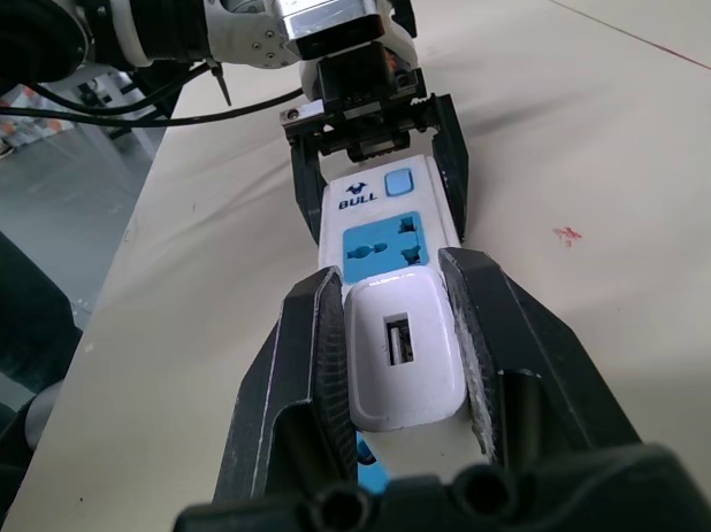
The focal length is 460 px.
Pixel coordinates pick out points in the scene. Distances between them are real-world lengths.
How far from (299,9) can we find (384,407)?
0.484 feet

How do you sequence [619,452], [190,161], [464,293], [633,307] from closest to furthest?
[619,452] → [464,293] → [633,307] → [190,161]

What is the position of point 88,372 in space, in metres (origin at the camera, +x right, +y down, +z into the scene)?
(-0.134, 0.054, 0.224)

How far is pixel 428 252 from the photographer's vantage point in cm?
15.9

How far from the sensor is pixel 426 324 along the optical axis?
9.3cm

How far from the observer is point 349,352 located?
0.095 metres

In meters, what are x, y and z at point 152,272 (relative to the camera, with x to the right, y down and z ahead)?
(-0.123, 0.004, 0.274)

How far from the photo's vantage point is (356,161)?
25.3 cm

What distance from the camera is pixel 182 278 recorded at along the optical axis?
26.1cm

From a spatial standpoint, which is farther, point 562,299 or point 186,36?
point 186,36

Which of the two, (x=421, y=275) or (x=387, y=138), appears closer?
(x=421, y=275)

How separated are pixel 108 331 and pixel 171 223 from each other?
0.095m

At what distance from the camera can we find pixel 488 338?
0.222 ft

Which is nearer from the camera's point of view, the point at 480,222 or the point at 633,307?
the point at 633,307

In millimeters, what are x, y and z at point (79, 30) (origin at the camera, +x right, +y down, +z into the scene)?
(-150, -129, 242)

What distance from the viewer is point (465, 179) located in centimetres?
20.6

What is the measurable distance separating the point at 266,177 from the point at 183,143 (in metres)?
0.142

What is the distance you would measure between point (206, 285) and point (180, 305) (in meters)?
0.017

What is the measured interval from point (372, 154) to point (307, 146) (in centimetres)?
3.8

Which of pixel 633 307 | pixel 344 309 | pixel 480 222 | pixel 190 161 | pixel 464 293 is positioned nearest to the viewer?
pixel 464 293

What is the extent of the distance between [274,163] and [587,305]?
0.791 ft

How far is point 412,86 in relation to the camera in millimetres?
214

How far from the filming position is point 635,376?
13.9 cm
